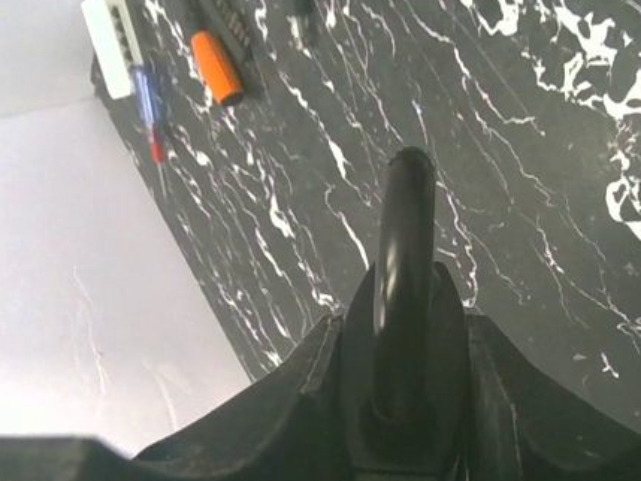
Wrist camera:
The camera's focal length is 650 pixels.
the spot at (333, 380) depth	4.5in.
Distance (the spot at (537, 472), the spot at (496, 166))	12.3in.
the spot at (463, 429) depth estimate	4.5in.
Distance (the spot at (79, 275), the spot at (295, 338))	12.9in.
estimated 3D distance, the spot at (463, 429) to the spot at (124, 148)	34.3in.
the spot at (496, 166) vs the spot at (537, 472) farther	The spot at (496, 166).
the spot at (295, 338) camera range	25.7in.
